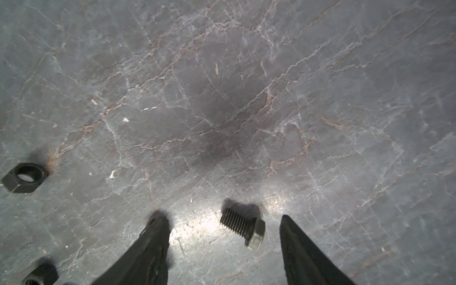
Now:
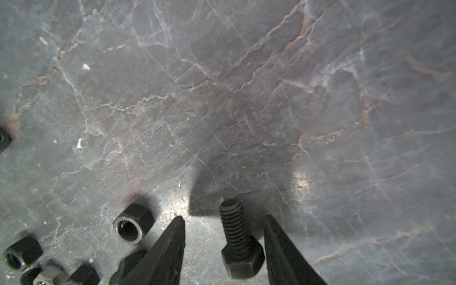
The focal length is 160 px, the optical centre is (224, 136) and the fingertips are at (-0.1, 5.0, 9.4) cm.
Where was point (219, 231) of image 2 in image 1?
[221, 234]
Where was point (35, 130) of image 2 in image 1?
[73, 165]
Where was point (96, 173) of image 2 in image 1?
[123, 197]
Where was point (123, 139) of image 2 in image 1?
[150, 169]
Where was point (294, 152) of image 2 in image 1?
[268, 172]
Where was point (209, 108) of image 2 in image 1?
[213, 146]
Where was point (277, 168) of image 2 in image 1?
[259, 183]
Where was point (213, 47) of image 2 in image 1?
[216, 110]
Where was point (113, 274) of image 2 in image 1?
out of view
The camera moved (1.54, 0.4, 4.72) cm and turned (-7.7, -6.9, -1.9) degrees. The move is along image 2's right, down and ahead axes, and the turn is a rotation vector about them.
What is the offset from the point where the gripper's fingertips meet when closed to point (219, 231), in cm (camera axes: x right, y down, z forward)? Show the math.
Match in image 1: (221, 234)
Lens distortion: small, but non-square pixels can throw off triangulation
Depth: about 10.4 cm
Right of the camera: about -0.3 cm
Down from the camera: about 5.8 cm
Offset = (right, down, depth) - fingertips = (-0.3, 5.8, 10.4) - (-0.1, 5.0, 9.4) = (-0.2, 0.8, 1.0) cm
Between the fingers? maybe
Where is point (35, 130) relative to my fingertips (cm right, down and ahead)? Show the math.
Match in image 1: (73, 165)
Lens distortion: small
Without the rotation = (73, 165) rotated by (7.7, 6.9, 1.9) degrees = (107, 137)
Disparity in x = 107 - 35 = 72 px
Pixels from centre = 107 - 224 = -117 px
Depth = (focal length * move right - pixels from centre * move ahead) / disparity = (160 * 1.54 - (-117) * 4.72) / 72 = (246.4 - (-552.24)) / 72 = 798.64 / 72 = 11.1 cm
Right of the camera = (x - centre x) * depth / focal length = (35 - 224) * 11.1 / 160 = -13.1 cm
Down from the camera = (y - centre y) * depth / focal length = (130 - 136) * 11.1 / 160 = -0.4 cm
Offset = (right, down, depth) - fingertips = (-13.1, -0.4, 11.1) - (-0.1, 5.0, 9.4) = (-13.0, -5.4, 1.7) cm
Between the fingers? no
